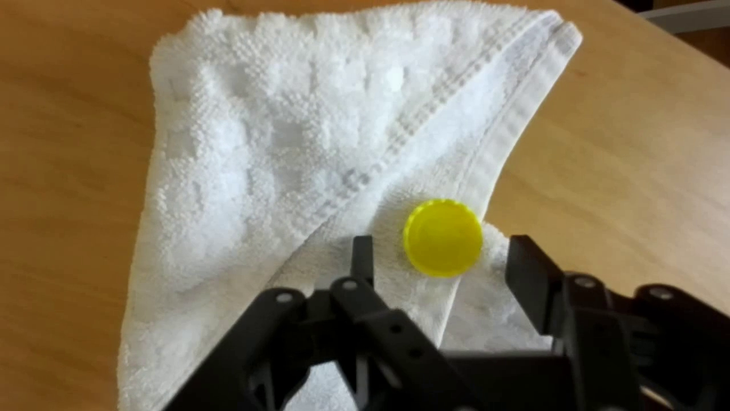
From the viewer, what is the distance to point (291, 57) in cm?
12.3

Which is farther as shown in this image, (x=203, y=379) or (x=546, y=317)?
(x=546, y=317)

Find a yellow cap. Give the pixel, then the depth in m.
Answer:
[443,238], 0.162 m

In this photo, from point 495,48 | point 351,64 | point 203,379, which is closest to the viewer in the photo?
point 203,379

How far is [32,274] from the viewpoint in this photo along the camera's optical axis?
0.561ft

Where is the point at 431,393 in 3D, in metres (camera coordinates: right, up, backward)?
(0.011, -0.033, -0.074)

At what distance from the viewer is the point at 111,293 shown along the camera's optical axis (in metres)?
0.175

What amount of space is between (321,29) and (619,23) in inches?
5.57

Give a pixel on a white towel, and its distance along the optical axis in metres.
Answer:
[228, 188], 0.135 metres

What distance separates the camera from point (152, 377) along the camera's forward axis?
0.458ft

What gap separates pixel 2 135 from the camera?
0.165m

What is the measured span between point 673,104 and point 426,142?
123mm

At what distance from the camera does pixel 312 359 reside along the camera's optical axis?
117 mm

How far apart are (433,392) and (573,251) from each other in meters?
0.147

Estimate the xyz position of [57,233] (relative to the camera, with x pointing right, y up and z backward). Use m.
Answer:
(-0.126, -0.010, -0.171)

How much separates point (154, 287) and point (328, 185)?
0.064m

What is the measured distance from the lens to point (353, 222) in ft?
0.520

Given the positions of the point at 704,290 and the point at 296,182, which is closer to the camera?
the point at 296,182

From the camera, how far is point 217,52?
12.0 cm
